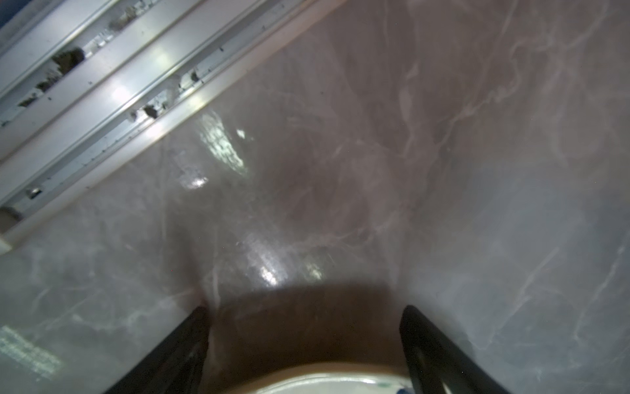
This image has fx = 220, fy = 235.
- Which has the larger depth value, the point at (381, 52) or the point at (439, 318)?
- the point at (439, 318)
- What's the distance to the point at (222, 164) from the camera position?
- 7.4 cm
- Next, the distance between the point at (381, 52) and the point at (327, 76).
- 1.8 cm
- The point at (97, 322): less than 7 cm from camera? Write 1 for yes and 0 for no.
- 0
